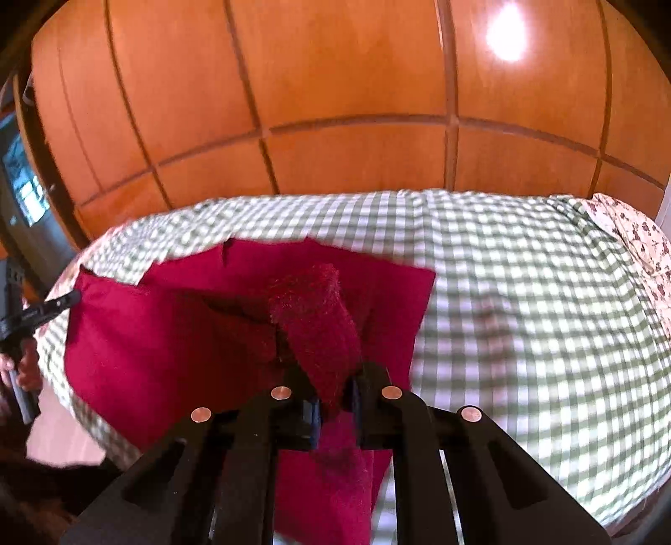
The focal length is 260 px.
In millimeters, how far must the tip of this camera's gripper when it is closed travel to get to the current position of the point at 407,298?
170

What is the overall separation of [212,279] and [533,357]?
41.0 centimetres

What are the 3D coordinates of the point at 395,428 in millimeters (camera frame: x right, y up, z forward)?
(18, -44, 67)

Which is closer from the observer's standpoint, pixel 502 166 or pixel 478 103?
pixel 478 103

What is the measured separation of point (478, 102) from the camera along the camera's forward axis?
33.1 cm

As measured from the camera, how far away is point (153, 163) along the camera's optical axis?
1.832 ft

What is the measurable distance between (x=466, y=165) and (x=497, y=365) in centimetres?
39.9

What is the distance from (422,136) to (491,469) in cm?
50.8

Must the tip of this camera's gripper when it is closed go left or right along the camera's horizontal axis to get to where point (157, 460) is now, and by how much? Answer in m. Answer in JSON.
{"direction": "left", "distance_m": 0.048}

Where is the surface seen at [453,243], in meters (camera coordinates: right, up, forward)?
(0.167, 0.053, 0.339)

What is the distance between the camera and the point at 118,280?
42.7 cm

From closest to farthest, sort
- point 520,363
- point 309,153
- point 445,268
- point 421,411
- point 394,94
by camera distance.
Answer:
point 421,411, point 520,363, point 445,268, point 394,94, point 309,153

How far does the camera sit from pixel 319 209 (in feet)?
1.446

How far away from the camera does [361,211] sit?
41.2 cm

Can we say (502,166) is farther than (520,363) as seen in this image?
Yes

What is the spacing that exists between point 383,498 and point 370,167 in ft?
1.736

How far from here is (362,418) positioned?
2.80 inches

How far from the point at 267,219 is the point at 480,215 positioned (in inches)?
14.53

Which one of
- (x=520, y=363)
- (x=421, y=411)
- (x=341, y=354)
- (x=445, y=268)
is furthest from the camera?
(x=445, y=268)

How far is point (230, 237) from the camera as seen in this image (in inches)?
15.85

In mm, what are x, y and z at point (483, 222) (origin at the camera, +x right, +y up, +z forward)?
(235, 93, 358)

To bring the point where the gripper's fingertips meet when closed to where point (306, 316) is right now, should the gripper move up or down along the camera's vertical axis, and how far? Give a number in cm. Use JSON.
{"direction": "up", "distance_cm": 2.5}

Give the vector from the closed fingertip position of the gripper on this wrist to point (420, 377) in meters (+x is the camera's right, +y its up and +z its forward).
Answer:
(0.078, -0.053, 0.092)

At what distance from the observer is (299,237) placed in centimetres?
39.3

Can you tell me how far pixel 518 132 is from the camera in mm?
344

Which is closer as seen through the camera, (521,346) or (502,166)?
(521,346)

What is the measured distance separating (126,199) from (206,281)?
28.79 inches
